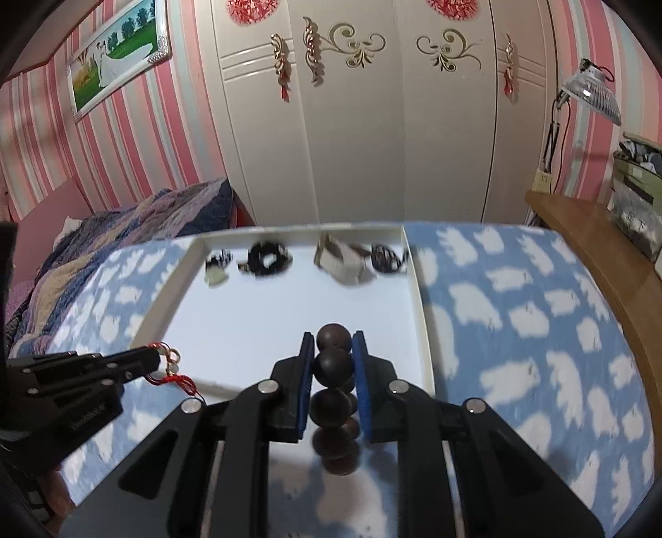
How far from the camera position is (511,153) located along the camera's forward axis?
0.836m

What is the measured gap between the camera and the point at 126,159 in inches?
57.93

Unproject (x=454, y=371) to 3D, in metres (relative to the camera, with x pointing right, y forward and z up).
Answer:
(0.121, 0.216, -0.097)

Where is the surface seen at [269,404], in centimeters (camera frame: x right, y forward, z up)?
(-1.9, 7.0, -4.2)

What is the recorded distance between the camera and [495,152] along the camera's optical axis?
84.9 centimetres

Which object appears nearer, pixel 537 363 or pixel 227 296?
pixel 537 363

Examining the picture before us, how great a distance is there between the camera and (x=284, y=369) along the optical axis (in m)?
0.088

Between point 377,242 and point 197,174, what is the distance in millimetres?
1791

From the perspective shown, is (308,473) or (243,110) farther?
(243,110)

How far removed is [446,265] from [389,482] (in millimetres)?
270

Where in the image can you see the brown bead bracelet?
(333,364)

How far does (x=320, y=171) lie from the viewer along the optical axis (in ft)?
3.336

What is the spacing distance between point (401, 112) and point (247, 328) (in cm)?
94.8

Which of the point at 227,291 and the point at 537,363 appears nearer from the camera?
the point at 537,363

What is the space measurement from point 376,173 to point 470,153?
0.429 meters

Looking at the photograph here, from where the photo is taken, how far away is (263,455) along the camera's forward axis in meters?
0.051

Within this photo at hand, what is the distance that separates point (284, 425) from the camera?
6.3 centimetres

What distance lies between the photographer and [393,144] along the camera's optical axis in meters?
0.917
